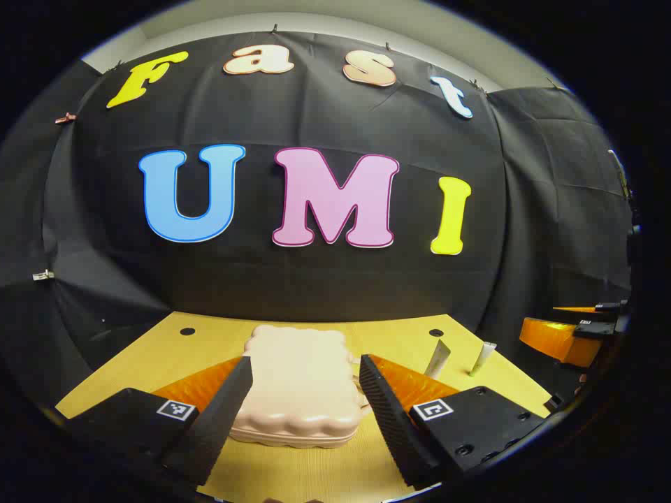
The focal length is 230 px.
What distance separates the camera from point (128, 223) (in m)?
0.486

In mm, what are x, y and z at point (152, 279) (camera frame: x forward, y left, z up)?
(592, 640, -113)

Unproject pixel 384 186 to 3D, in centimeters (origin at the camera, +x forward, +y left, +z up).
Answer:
(61.4, -14.6, 21.1)

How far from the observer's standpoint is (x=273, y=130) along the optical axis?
20.50 inches

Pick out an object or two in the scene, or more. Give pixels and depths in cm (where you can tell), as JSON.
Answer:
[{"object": "pink suitcase", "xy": [300, 391]}, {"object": "tabletop", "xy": [139, 363], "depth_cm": 35.7}]

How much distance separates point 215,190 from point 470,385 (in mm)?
892

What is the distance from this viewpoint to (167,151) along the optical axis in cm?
45.3

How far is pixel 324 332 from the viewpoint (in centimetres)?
46.9

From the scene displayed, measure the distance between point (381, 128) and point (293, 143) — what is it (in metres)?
0.272

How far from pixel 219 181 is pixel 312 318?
0.576m

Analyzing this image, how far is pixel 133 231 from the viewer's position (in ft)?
1.644

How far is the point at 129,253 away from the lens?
525 mm

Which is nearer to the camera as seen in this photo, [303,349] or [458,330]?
[303,349]

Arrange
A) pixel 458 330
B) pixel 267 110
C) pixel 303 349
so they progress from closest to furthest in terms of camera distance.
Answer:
pixel 303 349 < pixel 267 110 < pixel 458 330

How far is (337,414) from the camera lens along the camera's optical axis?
229 millimetres

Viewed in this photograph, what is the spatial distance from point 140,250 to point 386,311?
0.900m

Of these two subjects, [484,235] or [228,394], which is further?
[484,235]

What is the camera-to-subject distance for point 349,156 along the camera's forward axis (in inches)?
22.90
